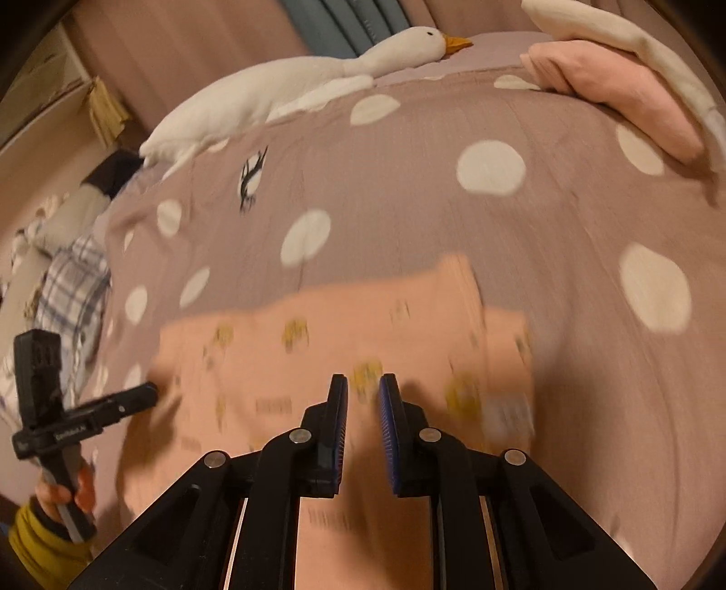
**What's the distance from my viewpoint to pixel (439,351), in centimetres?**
Roughly 15.1 centimetres.

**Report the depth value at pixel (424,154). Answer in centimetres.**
Roughly 24.4 centimetres.

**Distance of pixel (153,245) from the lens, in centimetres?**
Roughly 40.7 centimetres.

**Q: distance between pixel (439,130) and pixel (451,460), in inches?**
Roughly 11.7 inches.

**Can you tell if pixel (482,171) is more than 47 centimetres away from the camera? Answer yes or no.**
No.

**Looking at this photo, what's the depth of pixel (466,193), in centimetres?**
Roughly 21.4 centimetres.

